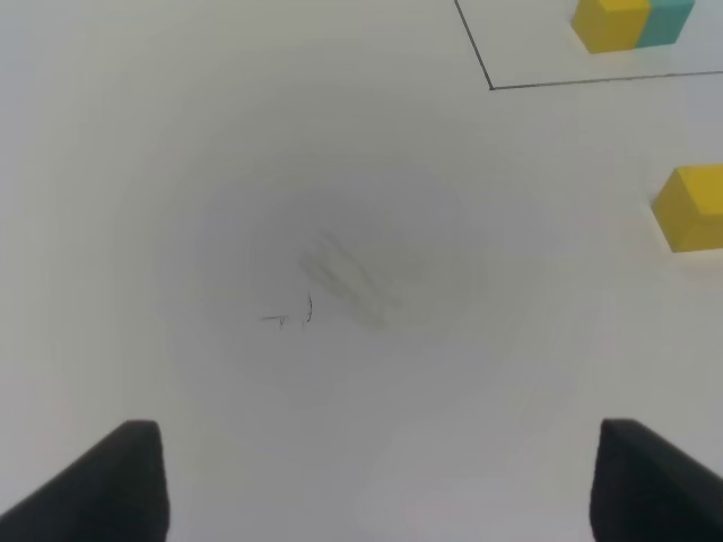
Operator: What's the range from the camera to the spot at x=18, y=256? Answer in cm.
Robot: It's about 40.6 centimeters away.
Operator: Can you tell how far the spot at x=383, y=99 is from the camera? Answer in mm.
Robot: Somewhere near 506 millimeters.
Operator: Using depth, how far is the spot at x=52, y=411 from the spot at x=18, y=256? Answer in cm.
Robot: Roughly 10.6 centimeters in a straight line.
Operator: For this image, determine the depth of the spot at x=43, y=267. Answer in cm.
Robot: Estimated at 40.3 centimeters.
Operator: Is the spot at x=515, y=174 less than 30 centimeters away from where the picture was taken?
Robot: no
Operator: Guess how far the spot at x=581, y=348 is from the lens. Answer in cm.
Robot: 39.5 centimeters.
